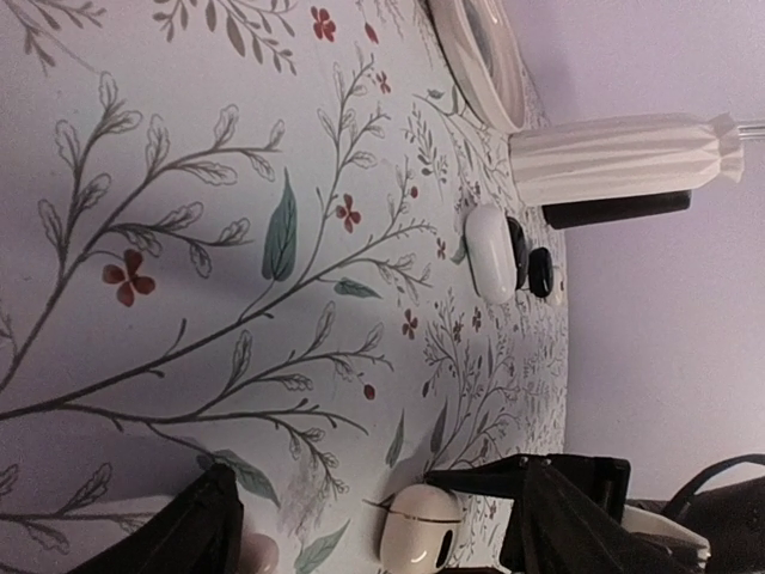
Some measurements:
The plain white oval pod at (487, 232) sits 23.9 cm from the camera.
The lateral shift required before the jaws line up with the plain white oval pod at (487, 232) is 6.4 cm right.
On the wrist cam picture, the plain white oval pod at (487, 232) is away from where the fingers aim, vertically, by 1.1 cm up.
